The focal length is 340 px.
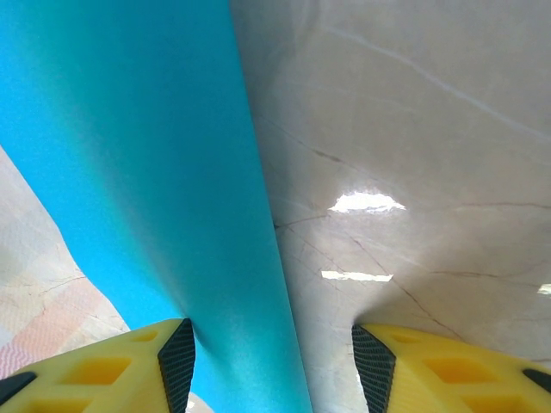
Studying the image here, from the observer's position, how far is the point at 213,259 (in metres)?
0.080

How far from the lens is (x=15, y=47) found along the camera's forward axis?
0.229 feet

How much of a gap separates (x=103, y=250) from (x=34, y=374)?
53mm

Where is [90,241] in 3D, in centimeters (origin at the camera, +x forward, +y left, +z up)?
(11.1, 6.0, -1.1)

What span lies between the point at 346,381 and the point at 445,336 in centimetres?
4.4

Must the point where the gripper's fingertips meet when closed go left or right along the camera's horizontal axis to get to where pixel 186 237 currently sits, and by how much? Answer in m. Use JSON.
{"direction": "left", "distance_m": 0.021}

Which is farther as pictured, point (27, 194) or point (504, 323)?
point (27, 194)

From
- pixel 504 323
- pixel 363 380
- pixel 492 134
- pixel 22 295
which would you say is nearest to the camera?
pixel 492 134

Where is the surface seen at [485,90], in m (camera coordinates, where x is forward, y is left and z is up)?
(0.046, -0.029, 0.016)

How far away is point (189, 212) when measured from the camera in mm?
74

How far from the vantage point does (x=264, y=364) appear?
0.331ft

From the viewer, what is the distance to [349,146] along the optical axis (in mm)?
59

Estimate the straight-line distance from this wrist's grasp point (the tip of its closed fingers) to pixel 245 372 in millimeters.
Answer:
21

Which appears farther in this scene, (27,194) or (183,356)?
(27,194)

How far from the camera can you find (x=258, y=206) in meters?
0.073

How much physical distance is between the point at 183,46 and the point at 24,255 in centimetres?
14.4

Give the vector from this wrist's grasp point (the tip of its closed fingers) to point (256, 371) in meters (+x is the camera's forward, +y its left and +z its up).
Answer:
(0.010, 0.006, -0.015)

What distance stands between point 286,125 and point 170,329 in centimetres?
5.5

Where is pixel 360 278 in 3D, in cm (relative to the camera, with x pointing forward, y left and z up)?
(7.8, -2.0, -1.6)

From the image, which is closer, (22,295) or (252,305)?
(252,305)

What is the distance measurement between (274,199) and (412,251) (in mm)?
30

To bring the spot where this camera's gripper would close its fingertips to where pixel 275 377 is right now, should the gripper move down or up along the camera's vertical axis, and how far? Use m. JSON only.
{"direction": "down", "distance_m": 0.018}

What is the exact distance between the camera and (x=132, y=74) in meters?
0.060

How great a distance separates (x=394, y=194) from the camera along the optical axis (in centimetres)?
6.1

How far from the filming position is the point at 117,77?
0.202 ft

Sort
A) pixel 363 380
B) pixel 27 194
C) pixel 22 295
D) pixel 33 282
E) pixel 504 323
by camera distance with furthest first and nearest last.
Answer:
1. pixel 22 295
2. pixel 33 282
3. pixel 27 194
4. pixel 363 380
5. pixel 504 323

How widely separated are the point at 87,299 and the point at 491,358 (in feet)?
0.510
